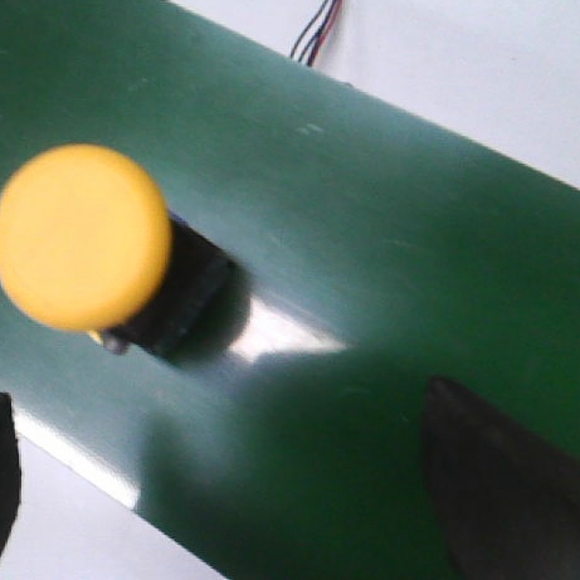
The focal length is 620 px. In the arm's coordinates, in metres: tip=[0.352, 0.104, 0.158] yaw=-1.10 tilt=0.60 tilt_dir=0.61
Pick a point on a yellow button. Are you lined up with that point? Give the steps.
Yellow button: at (81, 228)
Going straight down, the gripper lands at: (250, 425)
Error right in the picture: about -0.029 m
Error up in the picture: about 0.040 m
Picture right, in the arm's axes = (cos(yaw), sin(yaw)) = (cos(-1.10), sin(-1.10)) = (0.454, -0.891)
Picture up, in the arm's axes = (-sin(yaw), cos(yaw)) = (0.891, 0.454)
Move = error right * picture right + error up * picture up = -0.029 * (0.454, -0.891) + 0.040 * (0.891, 0.454) = (0.022, 0.044) m
New position = tip + move = (0.352, 0.104) + (0.022, 0.044) = (0.374, 0.148) m
Length of the move = sqrt(0.022^2 + 0.044^2) = 0.049 m
Lined up (within 0.02 m)? 0.049 >= 0.02, so no
